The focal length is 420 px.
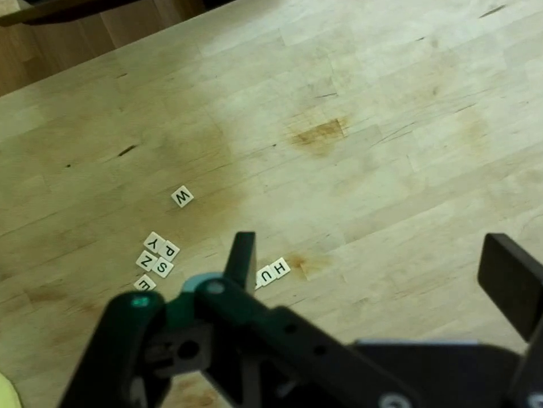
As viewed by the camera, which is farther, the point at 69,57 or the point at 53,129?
the point at 69,57

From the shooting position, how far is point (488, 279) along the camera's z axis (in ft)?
0.49

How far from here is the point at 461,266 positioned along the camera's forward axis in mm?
494

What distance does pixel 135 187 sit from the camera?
0.48 metres

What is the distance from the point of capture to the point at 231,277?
12.6 cm

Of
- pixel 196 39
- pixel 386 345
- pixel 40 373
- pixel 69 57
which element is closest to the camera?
pixel 386 345

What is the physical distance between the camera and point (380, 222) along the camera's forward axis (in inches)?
19.21

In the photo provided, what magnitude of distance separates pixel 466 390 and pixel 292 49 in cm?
44.0

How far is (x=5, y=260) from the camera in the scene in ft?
1.60

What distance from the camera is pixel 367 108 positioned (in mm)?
475

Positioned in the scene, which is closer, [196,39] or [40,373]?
[196,39]

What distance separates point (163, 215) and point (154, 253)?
45 mm

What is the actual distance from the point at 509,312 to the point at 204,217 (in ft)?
1.25

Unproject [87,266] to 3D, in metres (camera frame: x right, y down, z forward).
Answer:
(-0.211, 0.071, 0.489)

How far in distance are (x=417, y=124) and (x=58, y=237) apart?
0.43 meters

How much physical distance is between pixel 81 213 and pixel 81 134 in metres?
0.09

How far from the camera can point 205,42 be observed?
466 mm

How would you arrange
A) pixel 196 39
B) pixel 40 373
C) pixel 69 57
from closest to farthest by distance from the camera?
pixel 196 39 → pixel 40 373 → pixel 69 57

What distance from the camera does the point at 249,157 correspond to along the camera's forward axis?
18.84 inches

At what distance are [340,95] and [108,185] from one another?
0.923ft

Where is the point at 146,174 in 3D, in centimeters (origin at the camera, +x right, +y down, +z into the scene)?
(-14.1, -3.4, 47.9)

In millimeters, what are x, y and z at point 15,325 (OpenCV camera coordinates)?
(-295, 140, 496)
